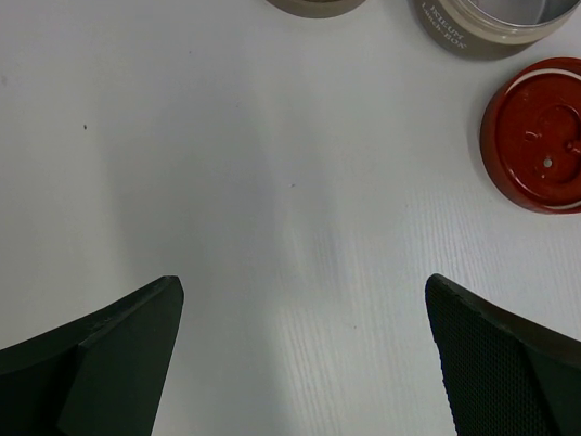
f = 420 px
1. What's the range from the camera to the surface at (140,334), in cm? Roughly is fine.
11
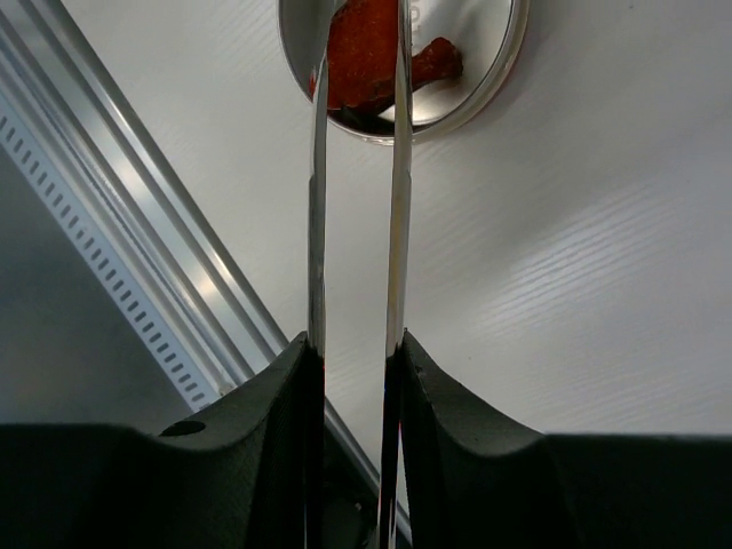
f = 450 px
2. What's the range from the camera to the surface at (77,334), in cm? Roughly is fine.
43
